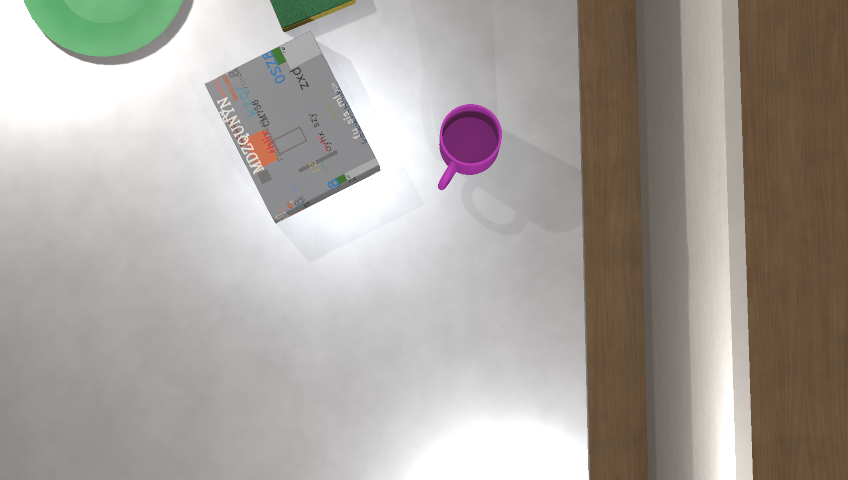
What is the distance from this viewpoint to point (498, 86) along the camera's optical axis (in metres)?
2.796

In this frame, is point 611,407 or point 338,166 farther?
point 611,407

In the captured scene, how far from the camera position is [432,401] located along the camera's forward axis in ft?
9.043

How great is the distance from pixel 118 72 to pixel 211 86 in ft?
0.482

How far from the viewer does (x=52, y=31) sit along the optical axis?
2786 millimetres

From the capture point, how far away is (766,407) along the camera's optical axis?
3459mm

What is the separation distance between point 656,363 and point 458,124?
69.7 cm

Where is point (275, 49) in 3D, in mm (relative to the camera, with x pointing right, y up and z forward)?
(-194, 249, 2739)

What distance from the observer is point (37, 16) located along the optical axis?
278.7 cm

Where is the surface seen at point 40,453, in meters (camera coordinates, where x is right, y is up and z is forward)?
(-0.502, -0.280, 2.750)

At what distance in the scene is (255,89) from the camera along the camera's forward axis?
8.969ft

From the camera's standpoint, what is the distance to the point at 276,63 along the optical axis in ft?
8.980

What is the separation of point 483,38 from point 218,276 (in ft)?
1.555

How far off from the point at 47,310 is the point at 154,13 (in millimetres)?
419

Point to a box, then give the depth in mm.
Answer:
(293, 127), 2729 mm

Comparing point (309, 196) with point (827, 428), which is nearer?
point (309, 196)

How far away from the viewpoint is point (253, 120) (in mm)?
2730

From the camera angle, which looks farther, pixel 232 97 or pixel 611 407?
pixel 611 407
